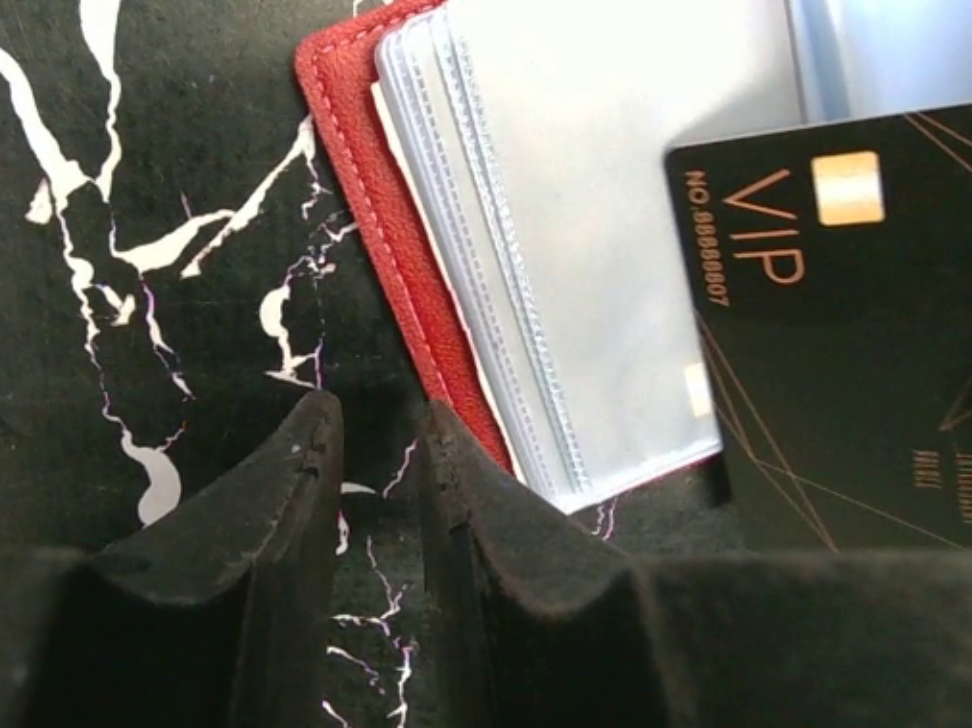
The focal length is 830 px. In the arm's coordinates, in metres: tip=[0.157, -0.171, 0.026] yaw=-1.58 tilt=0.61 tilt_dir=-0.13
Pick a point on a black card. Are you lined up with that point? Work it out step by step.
Black card: at (880, 231)
Spot straight below the gripper: (370, 390)
Offset right in the image ≈ 0.075 m
Offset up in the image ≈ 0.037 m
Image right, in the arm's axes = (cos(yaw), sin(yaw)) = (cos(-1.58), sin(-1.58)) = (-0.009, -1.000)
Image up, in the arm's axes = (-sin(yaw), cos(yaw)) = (1.000, -0.009)
Move = offset right · image right + offset up · image up = 0.075 · (-0.009, -1.000) + 0.037 · (1.000, -0.009) = (0.036, -0.075) m
Goal = tip + move = (0.157, -0.171) + (0.036, -0.075) = (0.193, -0.246) m
Distance to move = √(0.036² + (-0.075)²) = 0.083 m
Lined up (within 0.02 m)? 0.083 ≥ 0.02, so no
